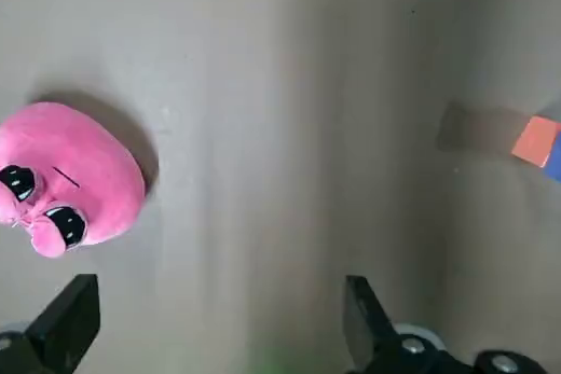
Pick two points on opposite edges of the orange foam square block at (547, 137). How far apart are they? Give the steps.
Real span ≈ 5.9 cm
Edges: (532, 162), (557, 122)
Span in pixels = √((557 - 532)² + (162 - 122)²) = 47 px
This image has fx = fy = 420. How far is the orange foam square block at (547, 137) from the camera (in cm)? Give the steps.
Depth = focal length × real span / span in pixels = 420 × 5.9 / 47 = 52.7 cm
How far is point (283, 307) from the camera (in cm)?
66.5
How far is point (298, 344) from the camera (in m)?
0.686
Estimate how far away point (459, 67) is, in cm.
56.1
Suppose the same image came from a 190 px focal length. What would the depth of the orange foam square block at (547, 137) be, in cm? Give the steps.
Depth = focal length × real span / span in pixels = 190 × 5.9 / 47 = 23.9 cm
